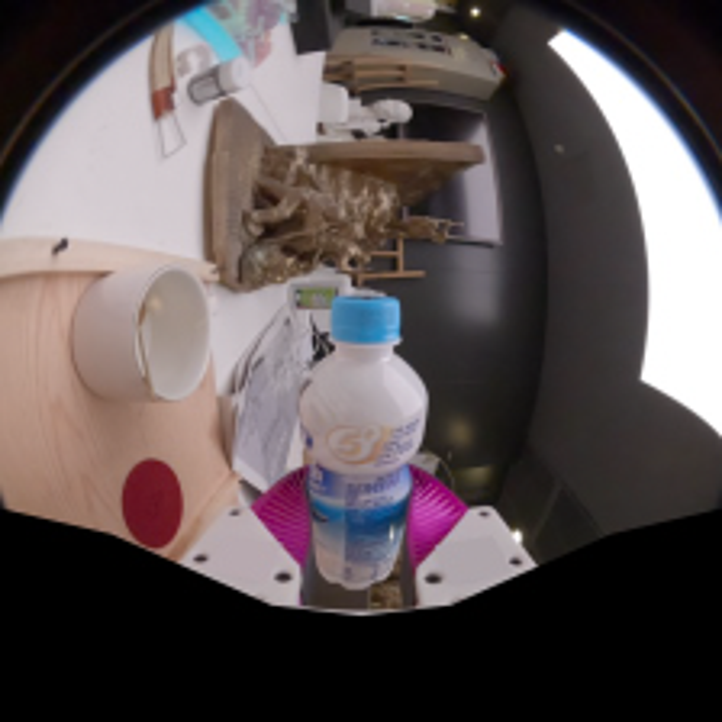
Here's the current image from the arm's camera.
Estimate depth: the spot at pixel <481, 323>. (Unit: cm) 238.1 cm
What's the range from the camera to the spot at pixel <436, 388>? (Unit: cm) 253.0 cm
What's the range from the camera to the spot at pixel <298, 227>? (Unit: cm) 34.2 cm
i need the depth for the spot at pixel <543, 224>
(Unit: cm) 212.7 cm
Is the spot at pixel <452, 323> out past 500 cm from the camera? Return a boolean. false
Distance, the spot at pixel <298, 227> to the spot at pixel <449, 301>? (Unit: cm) 217.9 cm
